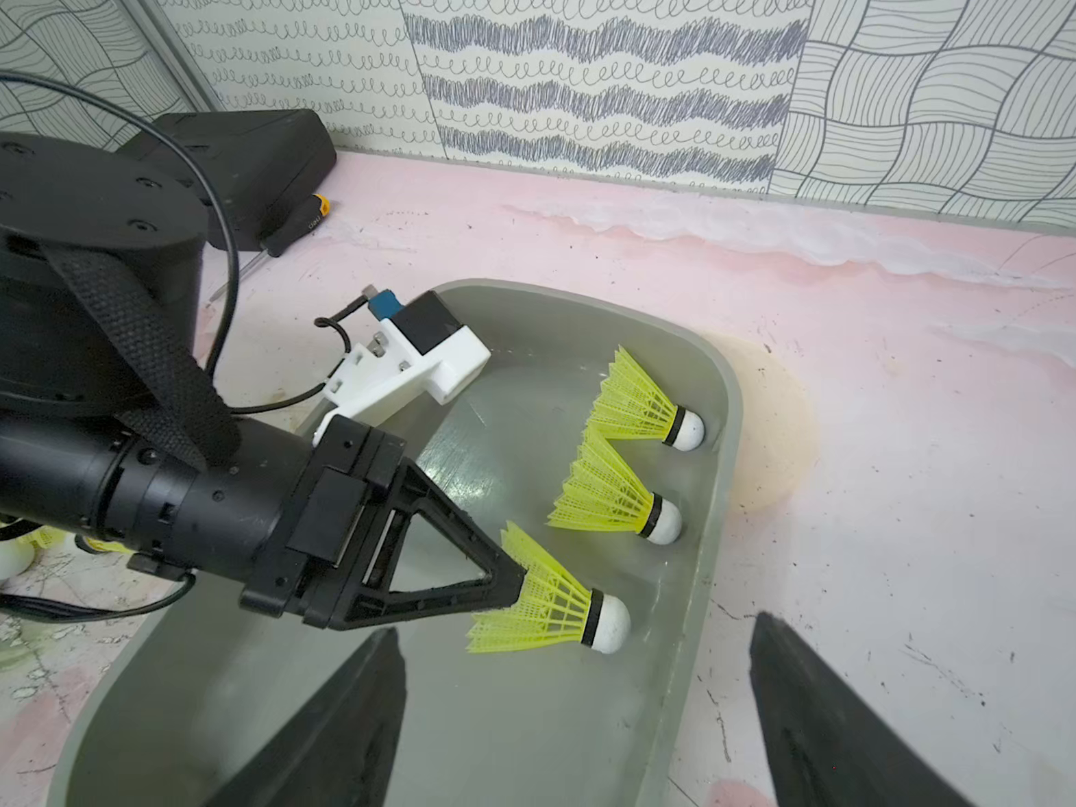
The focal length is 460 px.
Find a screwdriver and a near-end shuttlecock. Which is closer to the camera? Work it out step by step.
Screwdriver: pixel (308, 214), depth ≈ 51.4 cm
Near-end shuttlecock: pixel (604, 500), depth ≈ 26.9 cm
Comparison: 26.9 < 51.4
Answer: near-end shuttlecock
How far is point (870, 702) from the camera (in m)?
0.238
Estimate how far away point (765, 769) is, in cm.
22.7
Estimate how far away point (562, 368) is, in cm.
37.3
